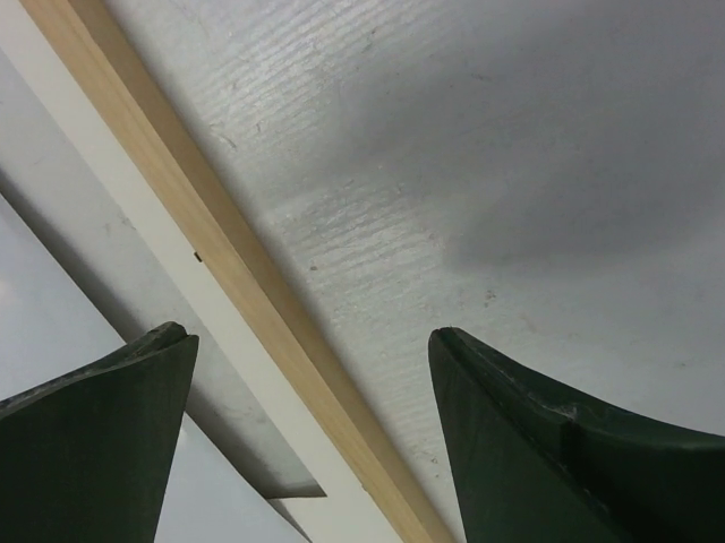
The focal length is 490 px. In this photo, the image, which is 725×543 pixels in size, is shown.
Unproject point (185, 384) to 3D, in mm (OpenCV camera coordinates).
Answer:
(-51, 33, 138)

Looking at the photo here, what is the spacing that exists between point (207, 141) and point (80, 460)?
0.12 m

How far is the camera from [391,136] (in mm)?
153

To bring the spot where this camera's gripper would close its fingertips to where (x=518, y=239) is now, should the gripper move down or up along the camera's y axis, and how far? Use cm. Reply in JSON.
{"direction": "up", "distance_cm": 2.8}

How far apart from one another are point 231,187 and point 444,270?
81 mm

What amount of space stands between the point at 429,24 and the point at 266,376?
152 mm

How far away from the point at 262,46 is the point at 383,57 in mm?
37

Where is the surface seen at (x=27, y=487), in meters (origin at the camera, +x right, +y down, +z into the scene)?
(-0.045, 0.029, 0.062)

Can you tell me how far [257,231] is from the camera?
0.588 feet

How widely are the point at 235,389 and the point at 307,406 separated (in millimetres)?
42

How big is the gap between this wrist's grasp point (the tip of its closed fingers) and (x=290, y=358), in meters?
0.05

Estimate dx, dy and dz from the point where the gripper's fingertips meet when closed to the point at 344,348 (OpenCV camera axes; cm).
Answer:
(0.9, 1.3, 5.2)

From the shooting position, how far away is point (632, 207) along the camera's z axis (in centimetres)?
15.2

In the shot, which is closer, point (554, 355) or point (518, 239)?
point (518, 239)

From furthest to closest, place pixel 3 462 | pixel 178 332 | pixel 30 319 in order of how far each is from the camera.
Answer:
1. pixel 30 319
2. pixel 178 332
3. pixel 3 462

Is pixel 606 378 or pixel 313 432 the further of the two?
pixel 313 432

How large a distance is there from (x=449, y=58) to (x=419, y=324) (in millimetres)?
93

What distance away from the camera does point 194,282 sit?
7.71 inches

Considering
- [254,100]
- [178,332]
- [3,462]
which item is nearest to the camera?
[3,462]

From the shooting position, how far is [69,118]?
0.549 ft

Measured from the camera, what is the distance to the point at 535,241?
16.3 cm

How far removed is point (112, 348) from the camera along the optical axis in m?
0.23

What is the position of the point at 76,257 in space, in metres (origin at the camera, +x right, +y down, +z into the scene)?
(-0.124, -0.006, 0.203)

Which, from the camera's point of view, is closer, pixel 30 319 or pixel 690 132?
pixel 690 132

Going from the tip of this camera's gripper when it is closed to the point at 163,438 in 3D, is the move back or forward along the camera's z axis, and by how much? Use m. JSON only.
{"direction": "back", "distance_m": 0.031}

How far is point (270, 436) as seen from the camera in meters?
0.24

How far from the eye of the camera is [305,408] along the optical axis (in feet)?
0.73
